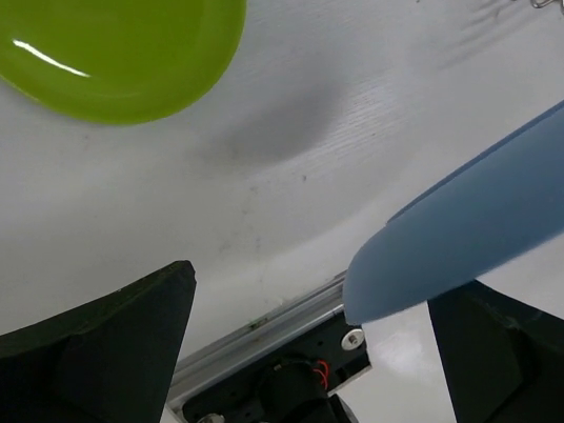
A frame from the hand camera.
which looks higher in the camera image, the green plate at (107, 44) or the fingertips the green plate at (107, 44)
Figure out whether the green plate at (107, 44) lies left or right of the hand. left
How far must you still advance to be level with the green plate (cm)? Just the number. 14.7
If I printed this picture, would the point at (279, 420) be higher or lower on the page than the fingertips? lower
